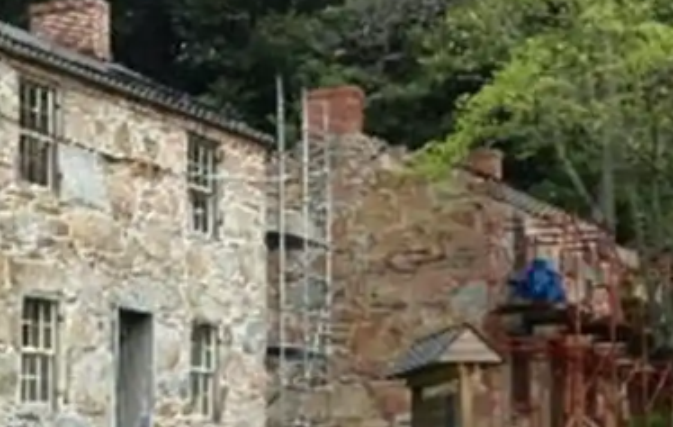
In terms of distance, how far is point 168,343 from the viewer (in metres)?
24.7

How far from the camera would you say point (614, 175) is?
3144cm

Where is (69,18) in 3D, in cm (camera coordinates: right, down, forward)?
(-355, -258, 2745)

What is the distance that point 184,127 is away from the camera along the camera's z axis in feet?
83.1

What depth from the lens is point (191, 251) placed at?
25462 mm

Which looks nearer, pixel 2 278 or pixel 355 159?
pixel 2 278

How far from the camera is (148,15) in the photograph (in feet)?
170

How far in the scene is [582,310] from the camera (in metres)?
34.6

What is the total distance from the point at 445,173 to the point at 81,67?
884cm

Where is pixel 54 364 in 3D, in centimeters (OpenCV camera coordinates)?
(-304, 164, 2243)

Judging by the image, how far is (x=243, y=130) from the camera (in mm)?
26639

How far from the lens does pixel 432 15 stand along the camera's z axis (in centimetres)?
4394

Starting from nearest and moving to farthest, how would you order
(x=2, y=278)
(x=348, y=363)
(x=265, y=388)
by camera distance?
(x=2, y=278) < (x=265, y=388) < (x=348, y=363)

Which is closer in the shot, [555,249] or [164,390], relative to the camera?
[164,390]

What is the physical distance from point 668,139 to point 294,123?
17.8m

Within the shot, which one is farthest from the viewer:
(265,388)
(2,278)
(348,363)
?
(348,363)

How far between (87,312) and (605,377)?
1635 cm

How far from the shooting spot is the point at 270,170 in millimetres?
30396

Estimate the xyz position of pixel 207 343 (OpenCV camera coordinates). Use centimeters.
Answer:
(-160, 161, 2594)

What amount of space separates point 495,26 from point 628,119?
234 cm

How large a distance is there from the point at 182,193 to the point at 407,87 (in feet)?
65.9

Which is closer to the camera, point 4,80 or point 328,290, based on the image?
point 4,80

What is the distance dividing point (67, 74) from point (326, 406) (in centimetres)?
1111
